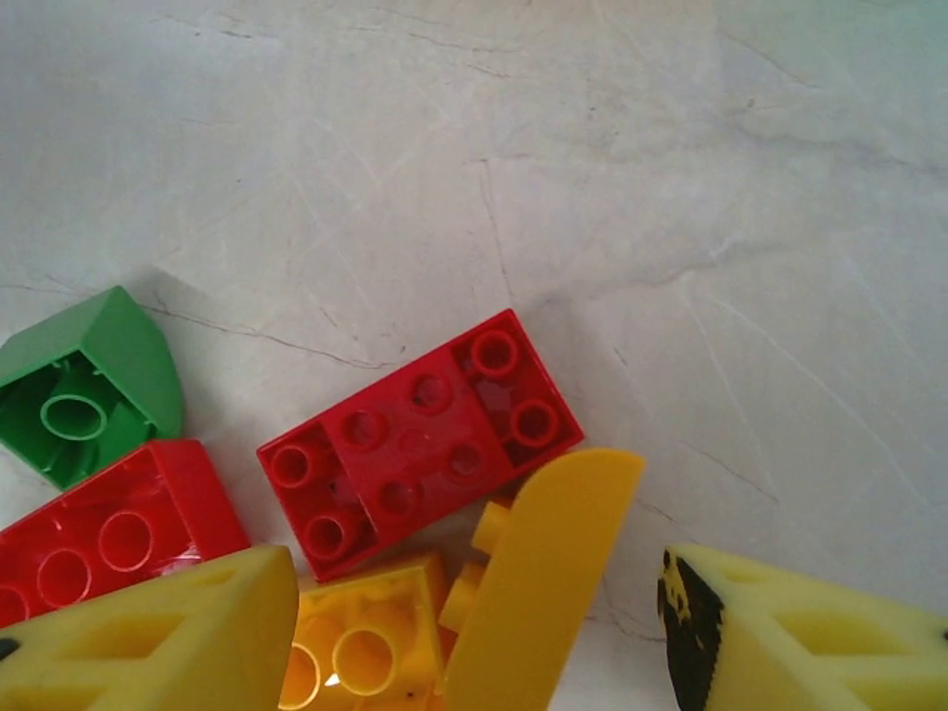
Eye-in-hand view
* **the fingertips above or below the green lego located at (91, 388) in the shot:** Below.
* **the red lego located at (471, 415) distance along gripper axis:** 3 cm.
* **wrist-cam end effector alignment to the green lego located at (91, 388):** Left: 9 cm / up: 1 cm.
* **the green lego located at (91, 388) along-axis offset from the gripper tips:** 5 cm.
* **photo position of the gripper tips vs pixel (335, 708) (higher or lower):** Higher.
